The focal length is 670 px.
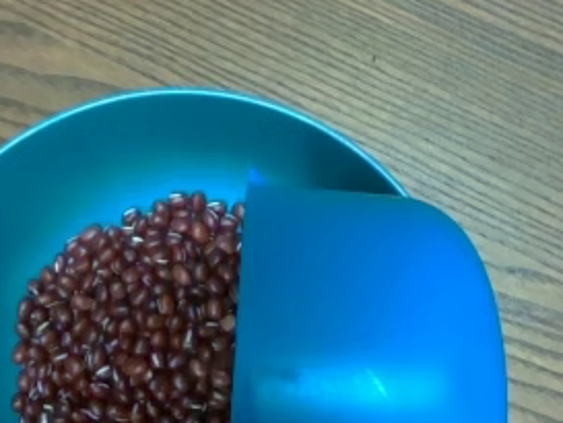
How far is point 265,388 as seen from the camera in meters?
0.100

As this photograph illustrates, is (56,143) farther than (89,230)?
No

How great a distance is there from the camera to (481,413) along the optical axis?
0.347 feet

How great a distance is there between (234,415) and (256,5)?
24.4 cm

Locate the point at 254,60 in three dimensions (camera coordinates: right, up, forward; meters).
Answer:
(-0.012, 0.067, 0.303)

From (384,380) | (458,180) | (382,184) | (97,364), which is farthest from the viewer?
(458,180)

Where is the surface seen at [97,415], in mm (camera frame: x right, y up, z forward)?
(-62, -69, 222)

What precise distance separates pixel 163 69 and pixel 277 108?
127 mm

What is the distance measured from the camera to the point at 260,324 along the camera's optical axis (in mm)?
105

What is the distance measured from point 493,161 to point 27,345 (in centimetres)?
20.8

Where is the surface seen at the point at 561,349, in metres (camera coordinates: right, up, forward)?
(0.120, -0.059, 0.289)

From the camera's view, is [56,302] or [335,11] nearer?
[56,302]

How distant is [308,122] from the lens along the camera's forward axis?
0.191 meters

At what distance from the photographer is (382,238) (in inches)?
4.80

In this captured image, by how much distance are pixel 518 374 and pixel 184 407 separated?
0.149m

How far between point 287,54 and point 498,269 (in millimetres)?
132

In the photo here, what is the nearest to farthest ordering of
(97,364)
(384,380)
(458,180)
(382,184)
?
(384,380)
(382,184)
(97,364)
(458,180)

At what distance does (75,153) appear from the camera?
0.205 metres

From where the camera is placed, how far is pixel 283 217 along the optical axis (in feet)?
0.407

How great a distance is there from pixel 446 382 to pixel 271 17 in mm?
234

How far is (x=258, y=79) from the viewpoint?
30.2cm

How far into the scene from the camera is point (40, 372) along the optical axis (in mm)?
226

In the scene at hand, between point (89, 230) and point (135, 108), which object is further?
point (89, 230)
